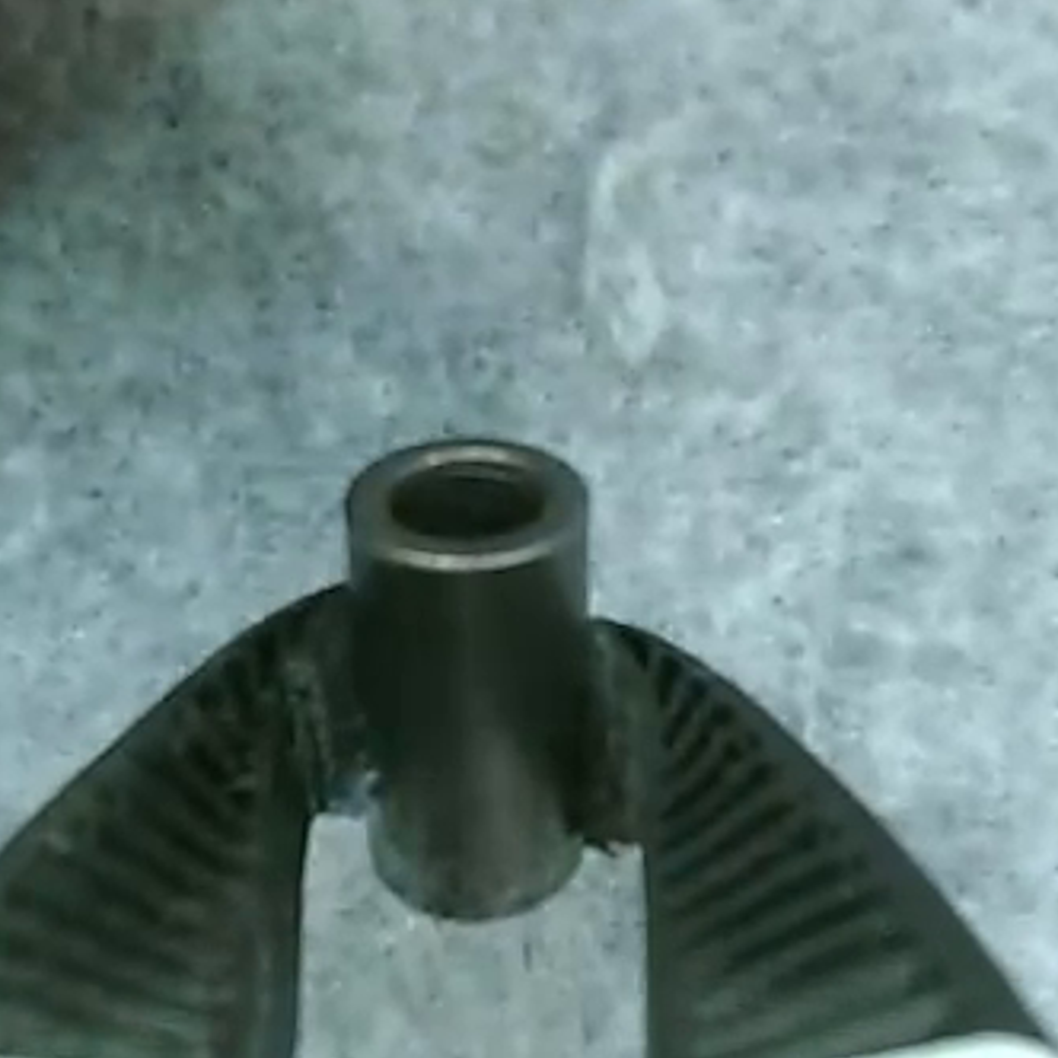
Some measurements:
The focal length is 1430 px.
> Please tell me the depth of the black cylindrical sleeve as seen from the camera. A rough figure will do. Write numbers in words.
One hundred eight millimetres
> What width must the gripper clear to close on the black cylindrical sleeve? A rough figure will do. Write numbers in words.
Twenty millimetres
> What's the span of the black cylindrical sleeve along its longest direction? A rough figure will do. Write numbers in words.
Forty millimetres
